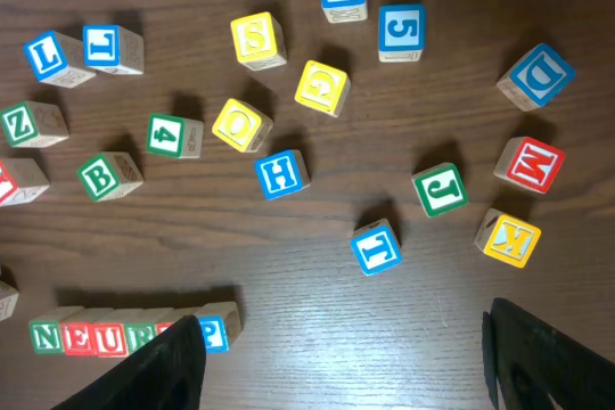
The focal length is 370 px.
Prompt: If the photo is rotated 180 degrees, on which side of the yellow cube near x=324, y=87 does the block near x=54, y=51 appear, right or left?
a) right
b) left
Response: a

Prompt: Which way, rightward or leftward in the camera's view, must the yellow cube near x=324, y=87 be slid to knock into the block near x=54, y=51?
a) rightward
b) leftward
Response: b

